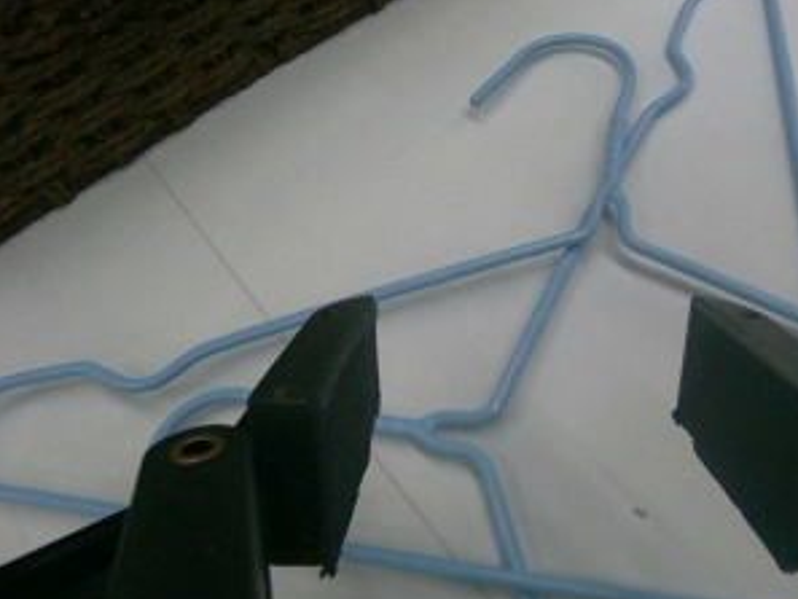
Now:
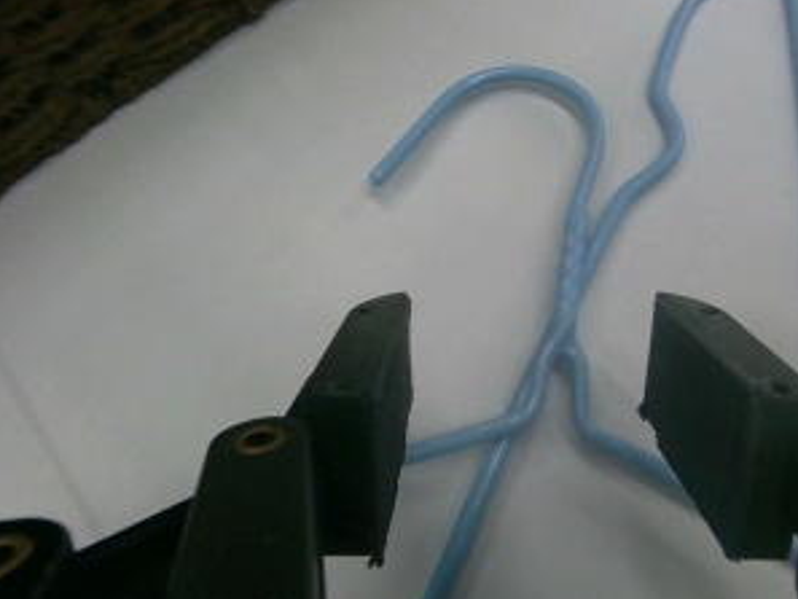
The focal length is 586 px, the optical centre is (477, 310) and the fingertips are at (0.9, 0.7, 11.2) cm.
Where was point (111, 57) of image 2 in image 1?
[282, 26]
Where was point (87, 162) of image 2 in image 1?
[256, 99]
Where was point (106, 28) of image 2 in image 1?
[282, 4]
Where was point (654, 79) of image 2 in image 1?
[670, 41]
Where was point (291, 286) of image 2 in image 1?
[410, 173]
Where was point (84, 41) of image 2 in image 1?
[267, 12]
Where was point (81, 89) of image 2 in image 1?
[258, 48]
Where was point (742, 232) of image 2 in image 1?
[737, 134]
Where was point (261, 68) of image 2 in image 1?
[383, 40]
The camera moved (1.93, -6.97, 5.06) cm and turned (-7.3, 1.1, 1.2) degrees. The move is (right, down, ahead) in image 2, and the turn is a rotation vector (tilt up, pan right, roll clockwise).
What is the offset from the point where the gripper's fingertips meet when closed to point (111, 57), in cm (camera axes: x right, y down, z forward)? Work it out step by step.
In image 1: (282, 26)
Lens distortion: small
With the camera's turn undone = (282, 26) rotated by (7.3, -1.1, -1.2) degrees = (247, -71)
Shift in x = 247 − 111 = 136 px
Pixels from centre = 247 − 477 = -230 px
Depth = (focal length × move right − pixels from centre × move ahead) ÷ shift = (586 × 1.93 − (-230) × 5.06) ÷ 136 = (1130.98 − (-1163.8)) ÷ 136 = 2294.78 ÷ 136 = 16.9 cm
Right of the camera = (x − centre x) × depth ÷ focal length = (111 − 477) × 16.9 ÷ 586 = -10.6 cm
Down from the camera = (y − centre y) × depth ÷ focal length = (57 − 310) × 16.9 ÷ 586 = -7.3 cm
Offset = (right, down, depth) − fingertips = (-10.6, -7.3, 16.9) − (0.9, 0.7, 11.2) = (-11.5, -8.0, 5.7) cm
Would closing now pinch that exact spot? no
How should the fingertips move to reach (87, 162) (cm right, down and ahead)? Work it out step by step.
In image 1: (256, 99)
Lens distortion: small
With the camera's turn undone = (256, 99) rotated by (7.3, -1.1, -1.2) degrees = (225, 13)
Shift in y = 13 − 162 = -149 px
Pixels from centre = 13 − 310 = -297 px
Depth = (focal length × move down − pixels from centre × move ahead) ÷ shift = (586 × (-6.97) − (-297) × 5.06) ÷ (-149) = (-4084.42 − (-1502.82)) ÷ (-149) = -2581.6 ÷ (-149) = 17.3 cm
Right of the camera = (x − centre x) × depth ÷ focal length = (87 − 477) × 17.3 ÷ 586 = -11.5 cm
Down from the camera = (y − centre y) × depth ÷ focal length = (162 − 310) × 17.3 ÷ 586 = -4.4 cm
Offset = (right, down, depth) − fingertips = (-11.5, -4.4, 17.3) − (0.9, 0.7, 11.2) = (-12.4, -5.1, 6.1) cm
Would closing now pinch that exact spot? no
